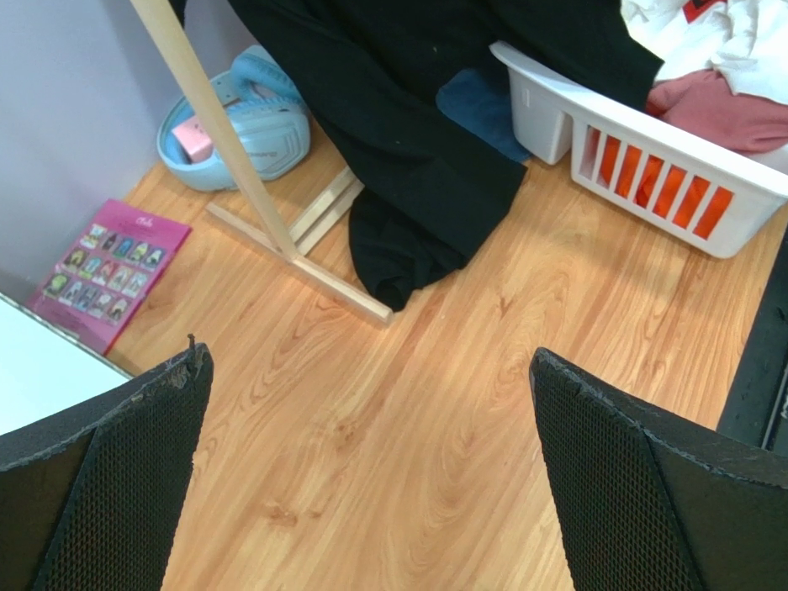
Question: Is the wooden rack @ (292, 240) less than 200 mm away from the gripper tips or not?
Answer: No

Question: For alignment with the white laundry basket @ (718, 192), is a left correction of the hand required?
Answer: No

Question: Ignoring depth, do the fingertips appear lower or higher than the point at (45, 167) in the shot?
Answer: Lower

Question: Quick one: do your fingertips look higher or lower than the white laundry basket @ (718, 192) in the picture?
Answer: Lower

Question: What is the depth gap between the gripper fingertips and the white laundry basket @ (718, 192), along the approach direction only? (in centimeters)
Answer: 27.2 cm

